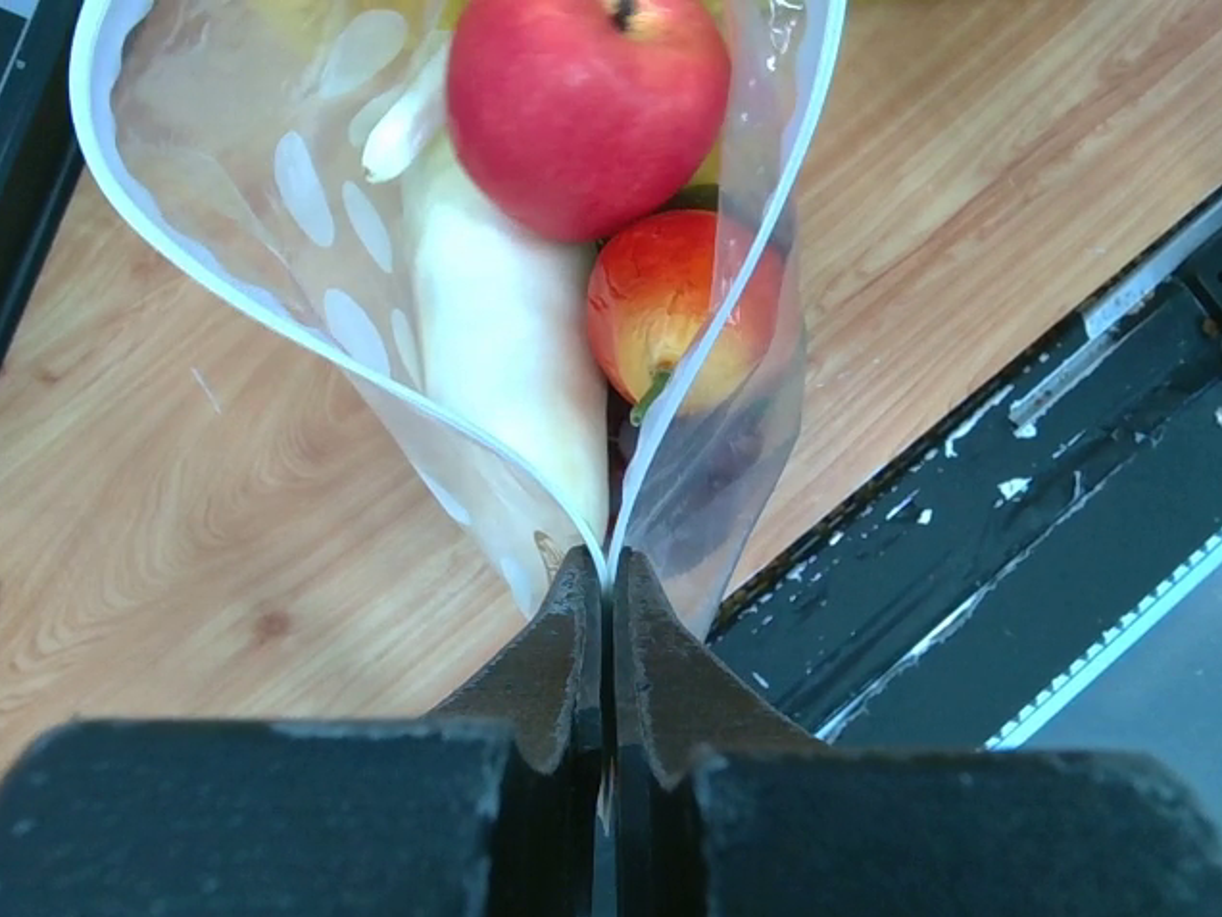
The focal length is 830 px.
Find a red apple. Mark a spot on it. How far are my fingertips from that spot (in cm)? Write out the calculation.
Where the fingertips would meet: pixel (610, 567), depth ≈ 14.9 cm
Red apple: pixel (583, 77), depth ≈ 20.2 cm
Ahead = object depth - fingertip depth = 20.2 - 14.9 = 5.3 cm
Right of the fingertips ≈ -0.7 cm
Down from the fingertips ≈ -11.3 cm
Distance = sqrt(ahead^2 + right^2 + down^2) = sqrt(5.3^2 + (-0.7)^2 + (-11.3)^2) = 12.5 cm
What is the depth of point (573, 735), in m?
0.07
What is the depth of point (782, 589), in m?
0.37
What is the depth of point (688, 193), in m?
0.24
